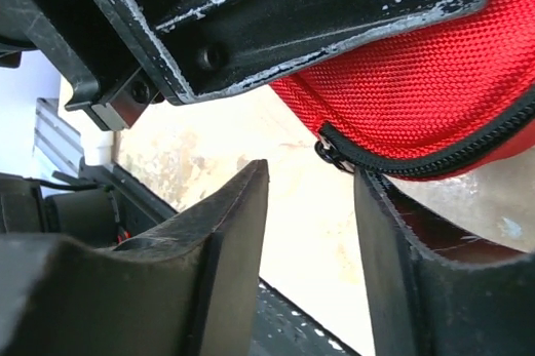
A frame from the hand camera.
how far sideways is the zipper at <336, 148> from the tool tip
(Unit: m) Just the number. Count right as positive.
0.009

